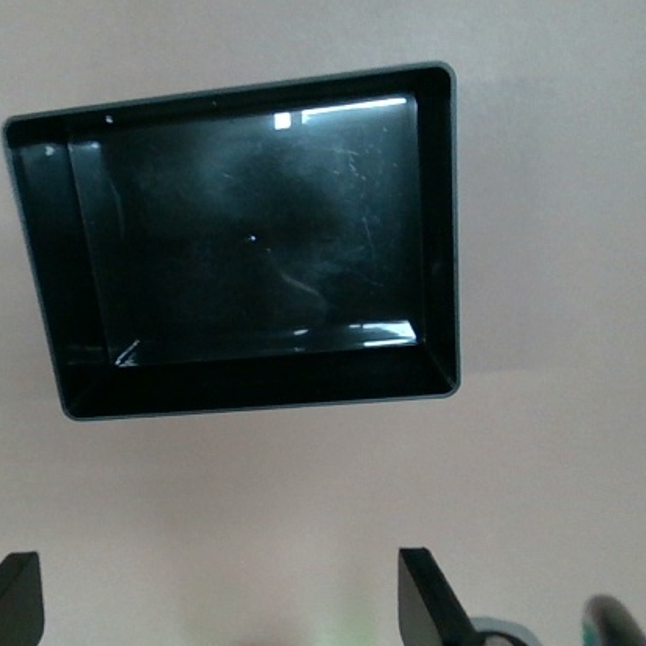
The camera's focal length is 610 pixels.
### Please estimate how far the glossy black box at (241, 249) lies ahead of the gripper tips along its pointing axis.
About 395 mm along the axis.

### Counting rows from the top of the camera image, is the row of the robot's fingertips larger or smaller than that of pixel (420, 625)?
The row number is smaller for the robot's fingertips.

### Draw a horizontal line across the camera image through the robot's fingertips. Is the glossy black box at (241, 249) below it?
No.

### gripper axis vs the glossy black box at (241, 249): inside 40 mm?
no

